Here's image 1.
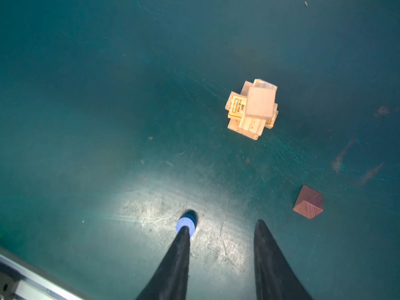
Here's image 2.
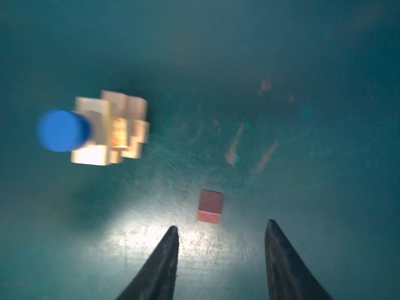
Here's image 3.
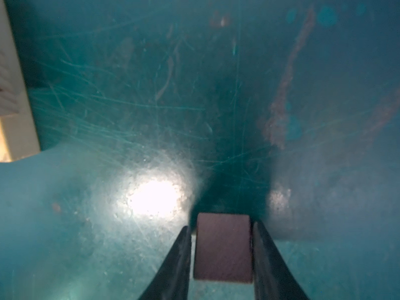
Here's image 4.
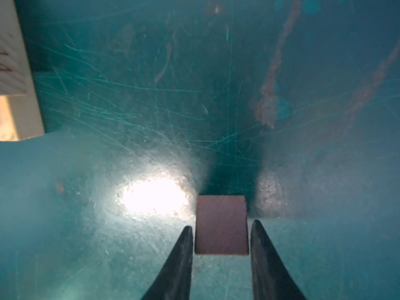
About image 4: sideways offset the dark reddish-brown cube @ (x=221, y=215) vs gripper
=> It's 0.6 centimetres to the right.
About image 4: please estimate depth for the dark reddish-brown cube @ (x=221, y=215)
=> It's about 9.3 centimetres away.
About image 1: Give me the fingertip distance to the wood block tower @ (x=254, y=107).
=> I estimate 12.9 centimetres.
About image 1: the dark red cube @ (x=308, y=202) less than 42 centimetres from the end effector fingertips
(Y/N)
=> Y
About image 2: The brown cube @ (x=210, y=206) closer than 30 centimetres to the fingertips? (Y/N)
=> Y
